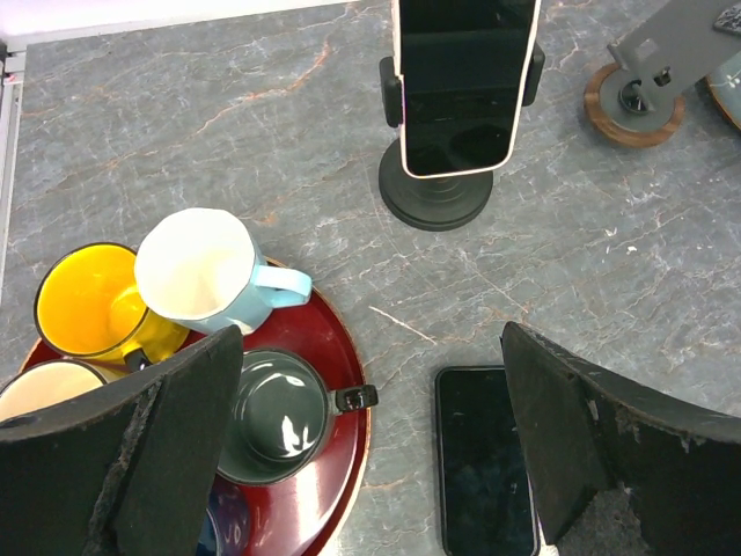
Input: Determine if the end effector, advanced 20 in along its pointing direction, would still be short of the black phone stand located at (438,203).
Output: no
Input: How close are the fingertips to the red tray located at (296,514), distance-wise? Measure in inches. Reply in plain English.
Output: Estimated at 11.0 in.
Input: For alignment with the black phone stand, would you move the gripper left or right? Reply in plain English.
Output: Right, no doubt.
